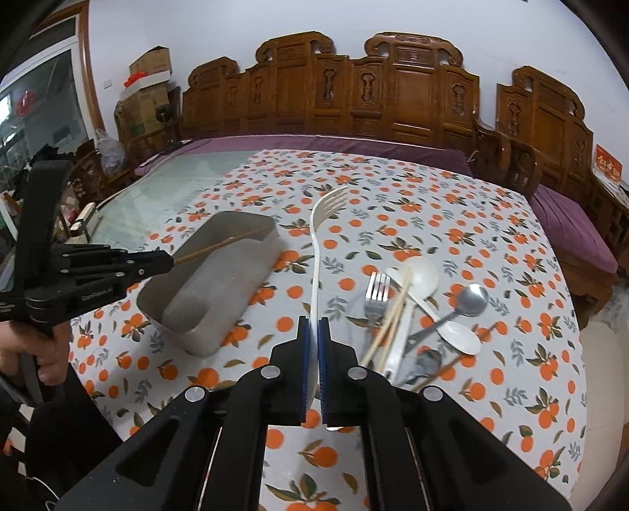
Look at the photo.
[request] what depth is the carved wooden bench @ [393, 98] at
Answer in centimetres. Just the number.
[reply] 98.5
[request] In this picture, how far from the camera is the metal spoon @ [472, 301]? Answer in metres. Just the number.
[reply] 0.252
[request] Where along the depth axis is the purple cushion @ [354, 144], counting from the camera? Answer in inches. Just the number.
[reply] 41.5
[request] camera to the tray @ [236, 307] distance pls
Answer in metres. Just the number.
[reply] 0.277
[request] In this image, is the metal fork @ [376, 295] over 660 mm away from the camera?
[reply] no
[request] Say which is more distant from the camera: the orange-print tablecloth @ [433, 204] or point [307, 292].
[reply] orange-print tablecloth @ [433, 204]
